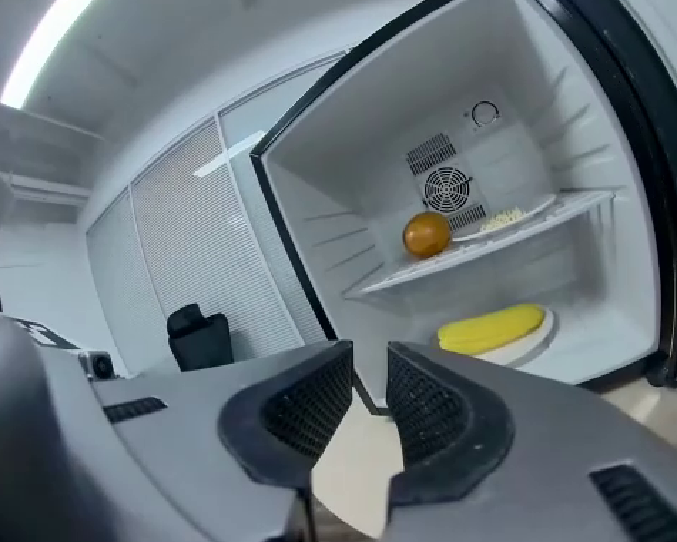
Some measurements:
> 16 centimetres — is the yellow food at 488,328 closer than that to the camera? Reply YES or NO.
NO
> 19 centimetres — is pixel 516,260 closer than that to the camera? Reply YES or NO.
NO
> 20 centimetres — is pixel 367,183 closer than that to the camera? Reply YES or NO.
NO
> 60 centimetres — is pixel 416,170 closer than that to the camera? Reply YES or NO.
YES
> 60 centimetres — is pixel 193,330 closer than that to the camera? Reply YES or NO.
NO
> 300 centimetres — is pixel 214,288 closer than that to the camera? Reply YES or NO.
YES
